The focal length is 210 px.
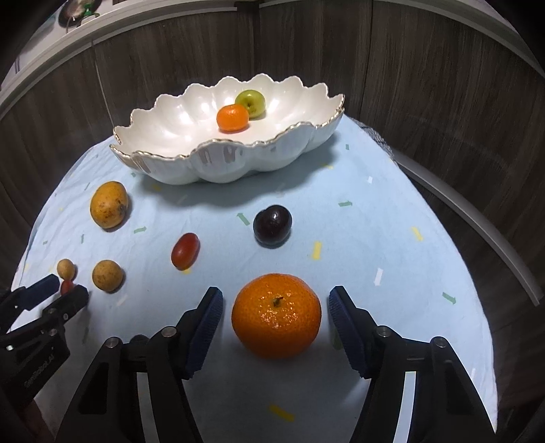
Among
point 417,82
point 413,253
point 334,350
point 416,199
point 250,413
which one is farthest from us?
point 417,82

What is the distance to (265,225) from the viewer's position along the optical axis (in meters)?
0.142

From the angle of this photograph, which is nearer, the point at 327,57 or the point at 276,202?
the point at 276,202

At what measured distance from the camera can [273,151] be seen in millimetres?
148

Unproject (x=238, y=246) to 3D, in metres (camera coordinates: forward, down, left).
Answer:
(0.155, 0.009, 0.028)

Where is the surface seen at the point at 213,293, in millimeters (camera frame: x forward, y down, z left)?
(108, 32, 34)

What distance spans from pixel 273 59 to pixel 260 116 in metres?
0.327

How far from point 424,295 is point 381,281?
0.124 feet

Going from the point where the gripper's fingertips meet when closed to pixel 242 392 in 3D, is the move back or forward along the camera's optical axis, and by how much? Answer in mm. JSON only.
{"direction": "back", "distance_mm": 39}

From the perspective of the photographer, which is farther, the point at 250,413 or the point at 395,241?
the point at 395,241

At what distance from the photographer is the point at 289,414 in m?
0.082

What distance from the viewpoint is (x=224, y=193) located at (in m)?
0.192

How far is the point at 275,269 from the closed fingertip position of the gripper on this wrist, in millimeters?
18

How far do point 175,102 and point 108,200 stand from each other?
21.7 centimetres

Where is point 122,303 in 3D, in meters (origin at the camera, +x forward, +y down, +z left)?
(0.122, 0.052, 0.116)

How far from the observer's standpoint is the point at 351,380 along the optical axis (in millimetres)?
92

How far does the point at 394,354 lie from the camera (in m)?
0.058

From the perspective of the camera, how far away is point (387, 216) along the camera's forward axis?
6.52 inches

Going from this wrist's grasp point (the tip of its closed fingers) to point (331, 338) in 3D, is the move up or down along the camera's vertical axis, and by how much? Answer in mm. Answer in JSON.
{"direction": "down", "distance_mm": 25}

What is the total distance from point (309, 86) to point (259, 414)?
56.7 centimetres

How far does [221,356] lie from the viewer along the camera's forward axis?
104 mm

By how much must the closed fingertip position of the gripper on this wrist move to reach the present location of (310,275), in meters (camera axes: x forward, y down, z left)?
(0.008, -0.009, -0.023)

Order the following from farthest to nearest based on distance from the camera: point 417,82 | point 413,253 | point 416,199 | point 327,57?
point 327,57 → point 417,82 → point 416,199 → point 413,253

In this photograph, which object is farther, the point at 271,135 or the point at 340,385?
the point at 271,135

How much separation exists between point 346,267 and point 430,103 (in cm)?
33.2

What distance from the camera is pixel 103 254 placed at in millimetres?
149

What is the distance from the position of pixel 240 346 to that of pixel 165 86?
0.591 meters
